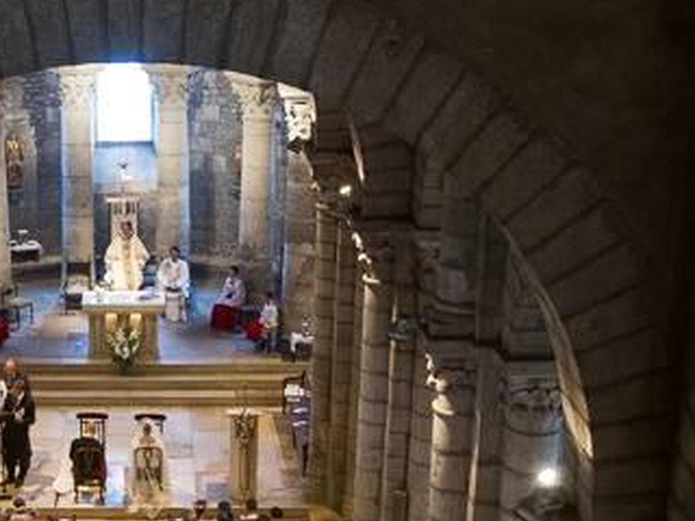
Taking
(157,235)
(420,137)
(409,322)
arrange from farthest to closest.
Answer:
(157,235)
(409,322)
(420,137)

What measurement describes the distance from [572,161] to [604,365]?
1.19 meters

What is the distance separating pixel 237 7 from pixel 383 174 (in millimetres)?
7814

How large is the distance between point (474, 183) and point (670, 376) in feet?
5.26

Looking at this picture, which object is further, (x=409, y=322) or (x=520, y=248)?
(x=409, y=322)

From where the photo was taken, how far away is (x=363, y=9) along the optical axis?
8566 mm

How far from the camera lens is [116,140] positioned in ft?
108

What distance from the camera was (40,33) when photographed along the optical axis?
8.46 meters

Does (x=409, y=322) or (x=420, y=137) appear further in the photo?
(x=409, y=322)

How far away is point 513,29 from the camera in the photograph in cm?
868

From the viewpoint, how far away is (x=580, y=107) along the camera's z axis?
880 centimetres

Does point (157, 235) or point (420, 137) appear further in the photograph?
point (157, 235)

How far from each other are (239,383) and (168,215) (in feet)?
19.4

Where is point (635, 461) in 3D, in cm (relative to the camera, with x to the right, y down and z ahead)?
(166, 118, 914)

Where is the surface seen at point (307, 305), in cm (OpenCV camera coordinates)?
(-76, 83, 2831)

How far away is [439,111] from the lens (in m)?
8.70

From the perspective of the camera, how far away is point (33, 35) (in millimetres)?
8445

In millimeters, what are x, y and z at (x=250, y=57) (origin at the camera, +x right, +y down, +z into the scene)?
(-552, -1146, 8605)

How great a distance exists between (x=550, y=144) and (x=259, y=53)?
1.71m

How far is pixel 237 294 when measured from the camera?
29498mm

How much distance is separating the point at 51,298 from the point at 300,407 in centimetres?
886

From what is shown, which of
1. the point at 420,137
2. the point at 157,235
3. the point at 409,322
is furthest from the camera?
the point at 157,235

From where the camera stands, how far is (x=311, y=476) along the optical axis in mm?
21533
